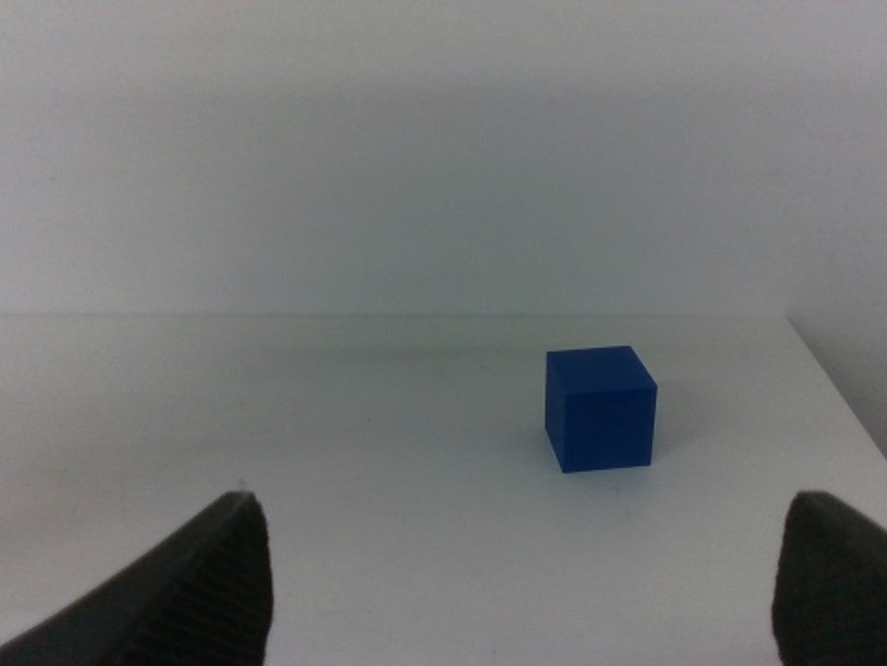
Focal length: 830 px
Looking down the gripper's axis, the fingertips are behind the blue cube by 30.4 centimetres.
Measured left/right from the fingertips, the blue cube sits 5.8 centimetres to the right.
